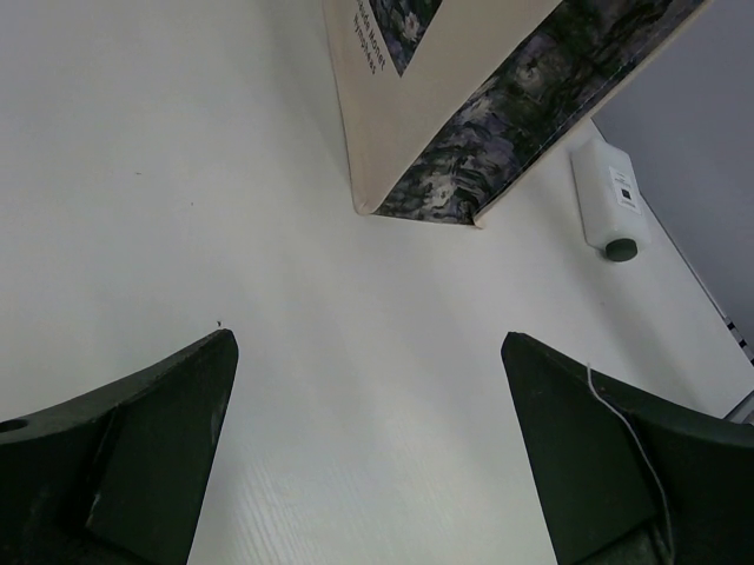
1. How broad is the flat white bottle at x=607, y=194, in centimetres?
Somewhere near 8.3 cm.
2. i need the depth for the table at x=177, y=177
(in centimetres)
Approximately 37.4 cm.
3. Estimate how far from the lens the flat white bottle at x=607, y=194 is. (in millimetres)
Estimated at 578 mm.
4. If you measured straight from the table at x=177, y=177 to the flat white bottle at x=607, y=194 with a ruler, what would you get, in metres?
Estimated: 0.499 m.
